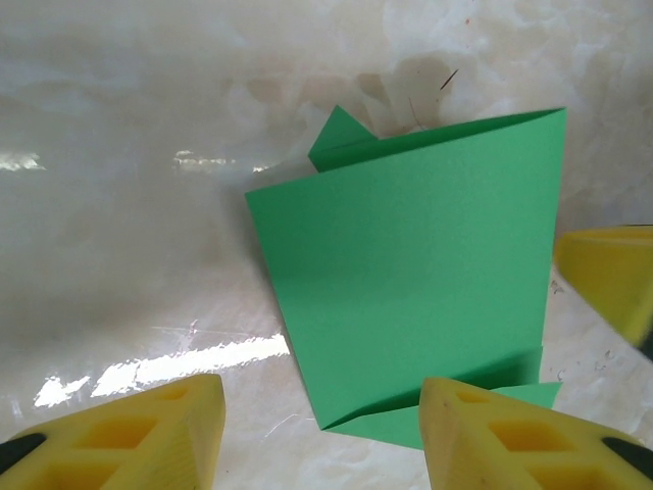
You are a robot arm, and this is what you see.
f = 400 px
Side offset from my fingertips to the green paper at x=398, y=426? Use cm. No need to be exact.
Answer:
3 centimeters to the right
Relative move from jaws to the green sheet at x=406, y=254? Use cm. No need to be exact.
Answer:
3 centimeters to the right / 2 centimeters up / 4 centimeters forward
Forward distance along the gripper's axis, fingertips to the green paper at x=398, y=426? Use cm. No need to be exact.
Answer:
4 centimeters
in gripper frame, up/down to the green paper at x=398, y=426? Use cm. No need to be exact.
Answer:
6 centimeters down
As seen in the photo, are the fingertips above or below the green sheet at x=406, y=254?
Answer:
below
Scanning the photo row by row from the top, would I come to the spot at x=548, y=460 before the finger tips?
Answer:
no
